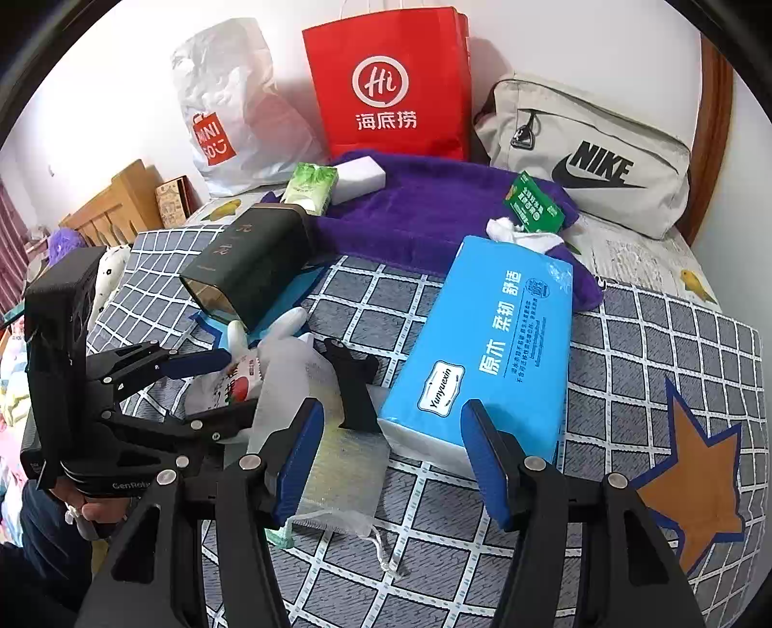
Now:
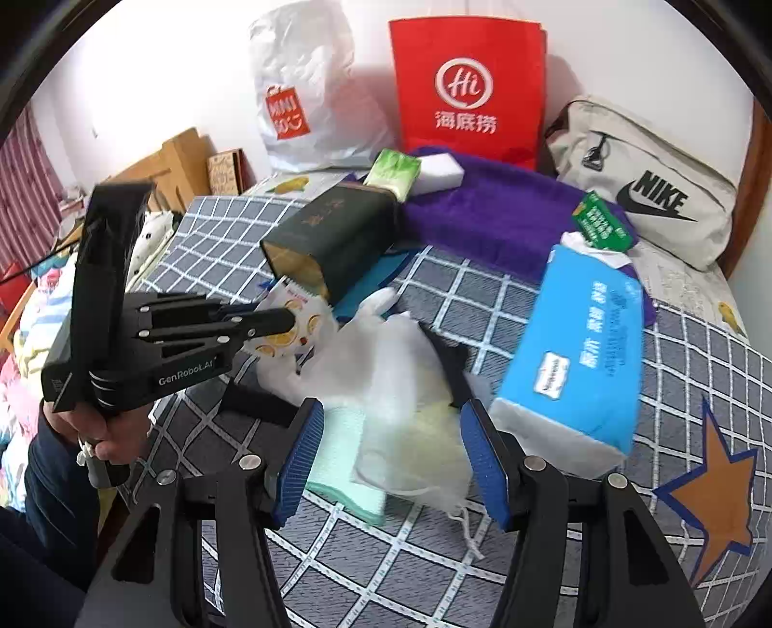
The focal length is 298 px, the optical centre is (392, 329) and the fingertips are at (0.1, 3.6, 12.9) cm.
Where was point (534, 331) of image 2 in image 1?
[429, 337]
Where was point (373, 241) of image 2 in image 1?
[285, 260]
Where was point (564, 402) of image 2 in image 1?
[454, 418]
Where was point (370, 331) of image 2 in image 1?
[266, 358]
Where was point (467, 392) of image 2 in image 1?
[371, 408]
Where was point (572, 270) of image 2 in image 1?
[482, 262]
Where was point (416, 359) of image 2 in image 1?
[311, 381]
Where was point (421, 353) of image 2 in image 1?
[317, 373]
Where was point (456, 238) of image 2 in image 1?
[367, 245]
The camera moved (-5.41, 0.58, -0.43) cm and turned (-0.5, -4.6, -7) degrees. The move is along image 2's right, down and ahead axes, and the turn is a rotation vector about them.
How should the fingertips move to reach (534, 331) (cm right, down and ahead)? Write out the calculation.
In image 1: (429, 337)
Lens distortion: too large to triangulate
Estimated depth: about 16.3 cm
Right of the camera: about 8.5 cm
Down from the camera: about 0.1 cm
Offset = (right, down, depth) - fingertips = (8.5, 0.1, 16.3) - (0.1, 3.6, 12.9) = (8.4, -3.5, 3.4) cm
Between the fingers? no
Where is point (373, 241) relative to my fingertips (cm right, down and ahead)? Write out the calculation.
In image 1: (285, 260)
Lens distortion: too large to triangulate
Estimated depth: about 27.5 cm
Right of the camera: about -1.8 cm
Down from the camera: about -8.4 cm
Offset = (right, down, depth) - fingertips = (-1.8, -8.4, 27.5) - (0.1, 3.6, 12.9) = (-1.9, -12.0, 14.6) cm
Between the fingers? no
